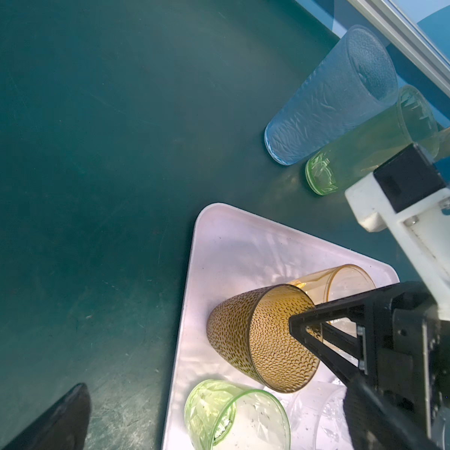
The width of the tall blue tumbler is 0.074 m.
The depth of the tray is 0.307 m.
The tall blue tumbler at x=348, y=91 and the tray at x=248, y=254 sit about 0.186 m from each other.
